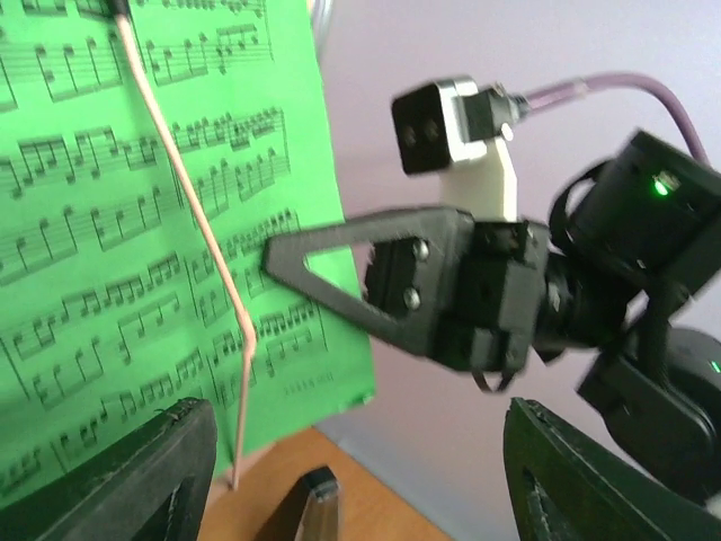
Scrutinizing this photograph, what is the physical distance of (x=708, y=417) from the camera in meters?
0.194

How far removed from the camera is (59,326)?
12.2 centimetres

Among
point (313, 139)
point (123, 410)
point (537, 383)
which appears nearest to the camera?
point (123, 410)

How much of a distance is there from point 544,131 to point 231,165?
1.501 feet

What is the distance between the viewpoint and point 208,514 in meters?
0.610

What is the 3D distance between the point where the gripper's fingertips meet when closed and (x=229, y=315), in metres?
0.085

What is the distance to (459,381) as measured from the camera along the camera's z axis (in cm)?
64.7

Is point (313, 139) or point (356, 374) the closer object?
point (313, 139)

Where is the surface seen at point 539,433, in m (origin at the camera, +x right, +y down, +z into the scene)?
(0.032, 0.029, 0.077)

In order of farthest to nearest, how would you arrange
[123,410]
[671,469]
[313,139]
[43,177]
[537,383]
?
[537,383], [671,469], [313,139], [123,410], [43,177]

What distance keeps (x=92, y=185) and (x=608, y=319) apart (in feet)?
0.798

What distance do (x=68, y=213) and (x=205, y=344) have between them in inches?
2.50

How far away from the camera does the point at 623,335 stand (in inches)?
8.93

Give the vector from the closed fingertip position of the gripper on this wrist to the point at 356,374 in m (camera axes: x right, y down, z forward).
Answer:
(-0.001, 0.015, 0.107)

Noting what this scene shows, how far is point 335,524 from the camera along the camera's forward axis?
49.4 centimetres

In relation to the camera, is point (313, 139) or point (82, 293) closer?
point (82, 293)

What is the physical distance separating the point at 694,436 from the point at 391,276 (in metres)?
0.150

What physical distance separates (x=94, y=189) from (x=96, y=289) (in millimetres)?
28

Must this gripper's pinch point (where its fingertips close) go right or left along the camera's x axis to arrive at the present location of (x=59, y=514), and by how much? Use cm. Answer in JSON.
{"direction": "left", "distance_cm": 3.6}

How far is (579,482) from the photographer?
0.064 meters

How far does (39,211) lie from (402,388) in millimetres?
650

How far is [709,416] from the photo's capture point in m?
0.196

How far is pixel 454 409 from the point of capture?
2.166ft

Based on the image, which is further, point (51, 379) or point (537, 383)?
point (537, 383)

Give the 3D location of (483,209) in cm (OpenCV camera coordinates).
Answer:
(6.3, -2.9, 21.7)

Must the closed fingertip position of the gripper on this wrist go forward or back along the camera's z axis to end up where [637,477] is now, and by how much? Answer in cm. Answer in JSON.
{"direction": "back", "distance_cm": 3.4}

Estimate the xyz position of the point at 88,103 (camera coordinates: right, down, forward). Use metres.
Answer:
(-0.072, -0.044, 0.117)
